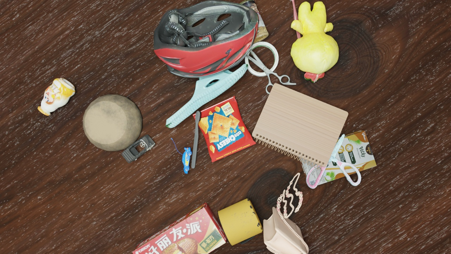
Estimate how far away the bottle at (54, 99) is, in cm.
90.1
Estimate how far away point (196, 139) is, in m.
0.892
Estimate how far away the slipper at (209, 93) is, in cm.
86.4
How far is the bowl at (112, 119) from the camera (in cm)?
89.3
